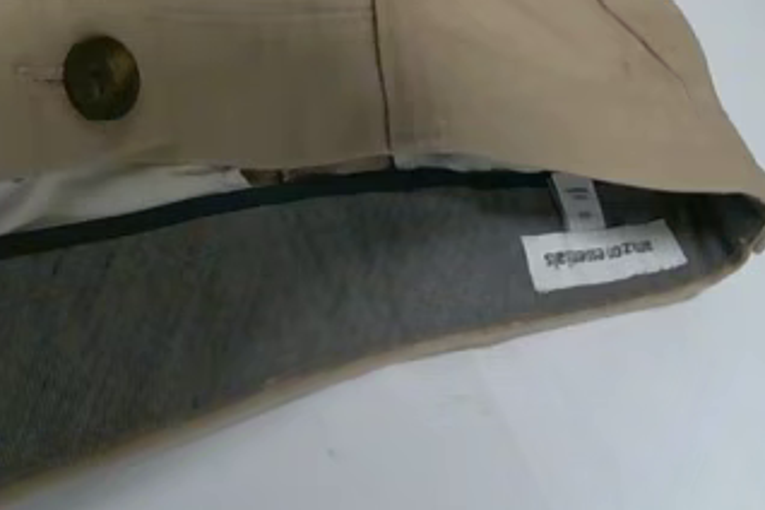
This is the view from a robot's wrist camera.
i need the depth for the brown button
Answer: Estimated at 0.218 metres.
Is the brown button more than 0.037 metres wide, edge to edge?
Answer: No.
What is the true 3D distance from the brown button seen at (99,75) to the small white label seen at (602,256)?
Answer: I get 0.165 metres.
